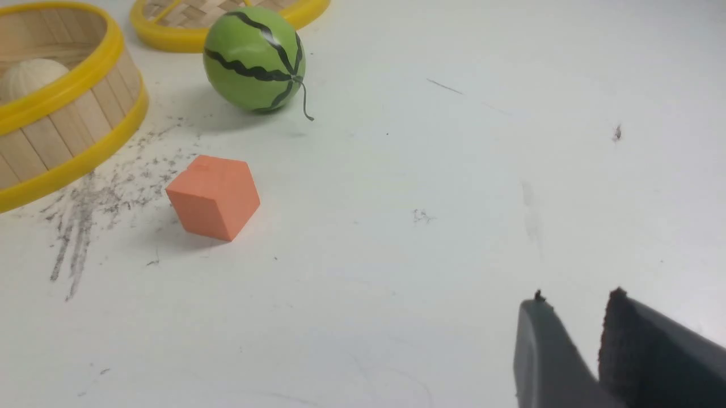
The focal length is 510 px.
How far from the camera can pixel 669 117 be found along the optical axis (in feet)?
1.168

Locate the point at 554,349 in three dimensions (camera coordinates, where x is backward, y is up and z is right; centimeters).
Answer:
(-9.0, -2.4, 3.2)

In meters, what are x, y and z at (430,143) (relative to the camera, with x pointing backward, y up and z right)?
(-0.364, 0.050, 0.041)

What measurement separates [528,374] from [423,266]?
0.640ft

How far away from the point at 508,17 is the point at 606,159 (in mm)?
225

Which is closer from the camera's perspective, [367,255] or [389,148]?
[367,255]

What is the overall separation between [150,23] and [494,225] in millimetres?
424

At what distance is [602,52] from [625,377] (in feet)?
1.303

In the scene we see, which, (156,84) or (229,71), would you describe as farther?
(156,84)

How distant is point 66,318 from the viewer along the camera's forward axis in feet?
0.931

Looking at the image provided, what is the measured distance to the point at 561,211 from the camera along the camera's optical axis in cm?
30.2

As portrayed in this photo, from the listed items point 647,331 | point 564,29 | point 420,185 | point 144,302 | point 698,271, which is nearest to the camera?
point 647,331

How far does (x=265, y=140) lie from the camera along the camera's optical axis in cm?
38.8

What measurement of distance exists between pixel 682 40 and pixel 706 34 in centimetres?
2.5

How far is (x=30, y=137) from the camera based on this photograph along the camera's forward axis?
0.342m

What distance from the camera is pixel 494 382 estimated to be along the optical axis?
230 millimetres

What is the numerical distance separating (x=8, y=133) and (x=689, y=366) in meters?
0.386

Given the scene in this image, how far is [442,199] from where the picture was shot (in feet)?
1.050

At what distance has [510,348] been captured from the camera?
0.791 feet

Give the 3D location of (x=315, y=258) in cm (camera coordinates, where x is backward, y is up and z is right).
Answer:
(-29.6, -2.6, -3.3)

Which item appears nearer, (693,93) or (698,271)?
(698,271)

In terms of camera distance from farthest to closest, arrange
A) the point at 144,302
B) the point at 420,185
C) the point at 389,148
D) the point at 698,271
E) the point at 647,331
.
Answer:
1. the point at 389,148
2. the point at 420,185
3. the point at 144,302
4. the point at 698,271
5. the point at 647,331

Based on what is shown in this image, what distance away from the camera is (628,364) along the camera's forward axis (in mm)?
95
